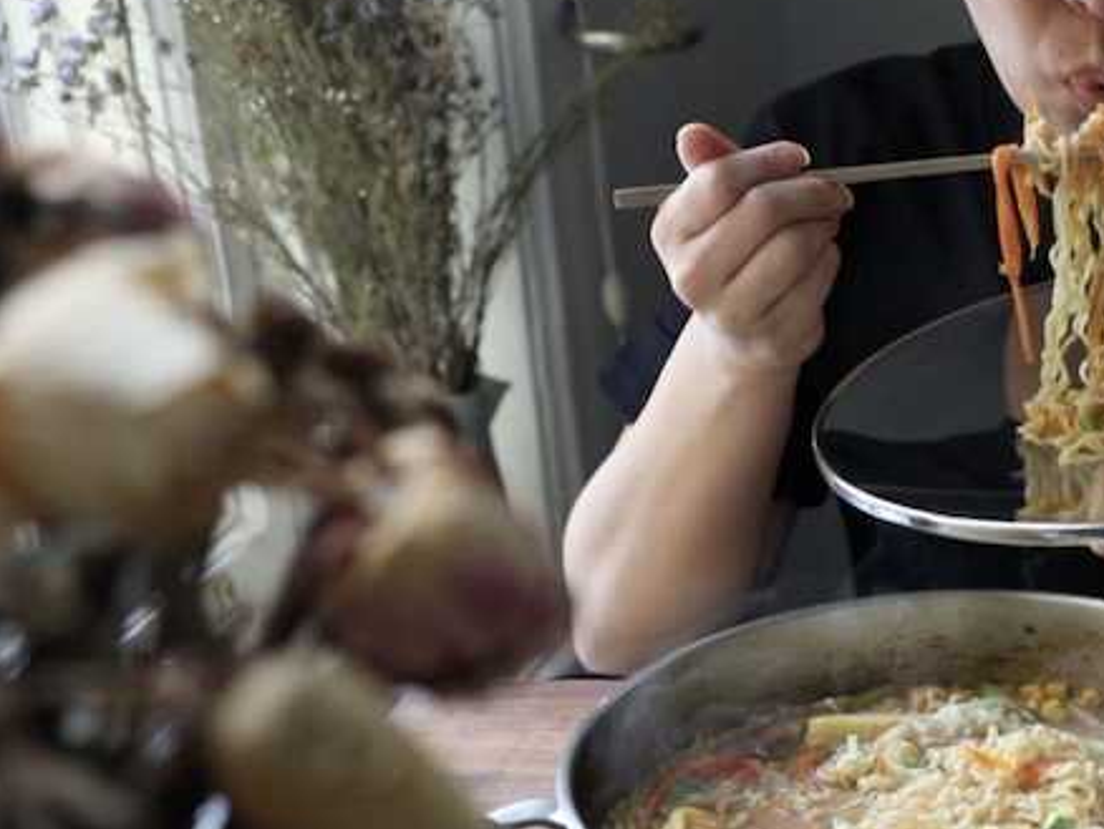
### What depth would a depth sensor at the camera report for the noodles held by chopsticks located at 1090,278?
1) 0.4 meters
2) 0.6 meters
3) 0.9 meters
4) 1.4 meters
4)

